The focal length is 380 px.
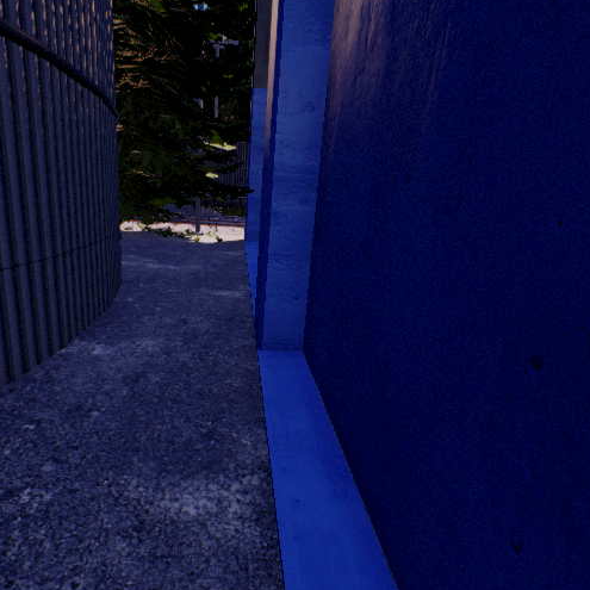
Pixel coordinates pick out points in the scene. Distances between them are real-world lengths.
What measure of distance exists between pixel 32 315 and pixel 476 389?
12.0 ft

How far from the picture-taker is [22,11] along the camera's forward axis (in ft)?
9.77

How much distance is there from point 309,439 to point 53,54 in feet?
13.0

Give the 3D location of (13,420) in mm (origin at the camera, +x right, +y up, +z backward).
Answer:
(-2047, -911, -2664)

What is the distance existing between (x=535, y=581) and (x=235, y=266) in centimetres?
852

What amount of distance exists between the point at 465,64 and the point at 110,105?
533cm

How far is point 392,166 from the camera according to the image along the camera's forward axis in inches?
78.1

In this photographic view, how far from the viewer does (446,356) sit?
1.42 metres

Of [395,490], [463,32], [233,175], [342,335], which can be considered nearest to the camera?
[463,32]

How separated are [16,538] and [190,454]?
980mm

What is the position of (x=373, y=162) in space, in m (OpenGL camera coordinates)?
(0.46, 0.77, -2.27)

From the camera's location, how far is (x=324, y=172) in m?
3.54

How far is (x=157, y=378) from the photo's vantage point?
11.4 feet

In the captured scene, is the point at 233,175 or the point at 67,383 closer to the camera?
the point at 67,383

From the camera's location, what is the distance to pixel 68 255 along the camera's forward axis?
3916 mm

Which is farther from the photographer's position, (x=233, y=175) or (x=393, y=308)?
(x=233, y=175)

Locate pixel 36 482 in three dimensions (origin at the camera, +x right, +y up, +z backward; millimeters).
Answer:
(-1507, -1090, -2136)

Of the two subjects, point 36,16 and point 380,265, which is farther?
point 36,16

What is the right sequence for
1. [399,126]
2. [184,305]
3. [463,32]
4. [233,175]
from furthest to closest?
[233,175] → [184,305] → [399,126] → [463,32]

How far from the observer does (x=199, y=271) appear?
325 inches

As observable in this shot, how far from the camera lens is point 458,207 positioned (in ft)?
4.55

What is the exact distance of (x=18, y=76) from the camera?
118 inches

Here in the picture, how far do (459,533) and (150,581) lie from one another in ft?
4.41
